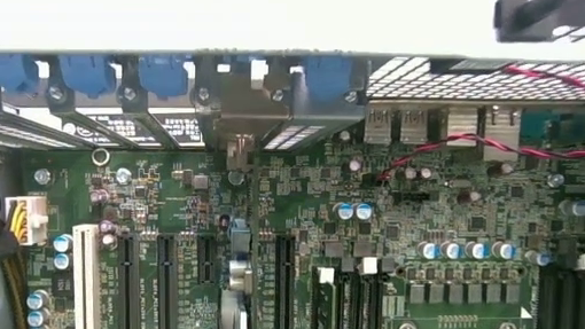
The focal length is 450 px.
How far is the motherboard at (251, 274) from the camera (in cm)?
24.0
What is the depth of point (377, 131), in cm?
21.9
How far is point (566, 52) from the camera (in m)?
0.086
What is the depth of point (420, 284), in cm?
23.9
